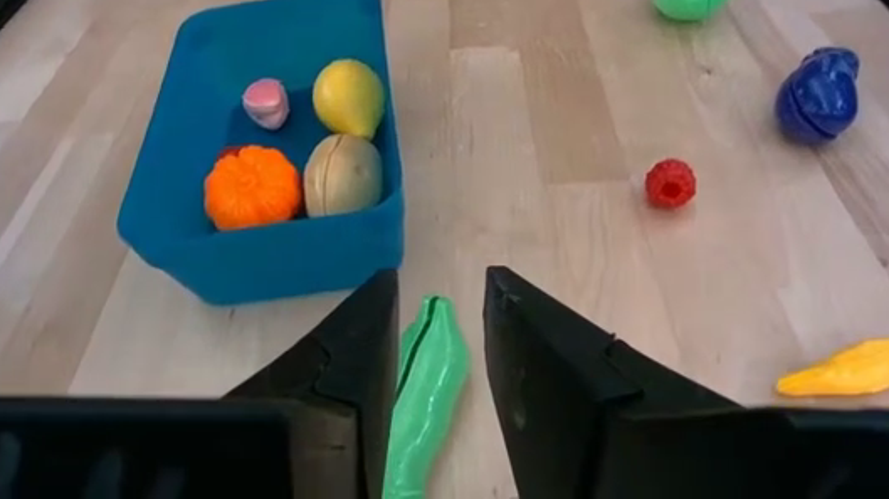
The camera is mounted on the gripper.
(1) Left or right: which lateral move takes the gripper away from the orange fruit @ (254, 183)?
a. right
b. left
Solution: a.
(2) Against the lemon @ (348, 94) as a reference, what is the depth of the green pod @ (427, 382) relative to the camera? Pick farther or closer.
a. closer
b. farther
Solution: a.
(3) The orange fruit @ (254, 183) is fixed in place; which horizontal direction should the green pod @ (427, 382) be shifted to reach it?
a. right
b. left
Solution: b.
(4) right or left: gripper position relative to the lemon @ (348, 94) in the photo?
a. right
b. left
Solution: a.
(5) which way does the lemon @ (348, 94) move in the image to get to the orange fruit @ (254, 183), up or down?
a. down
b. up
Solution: a.
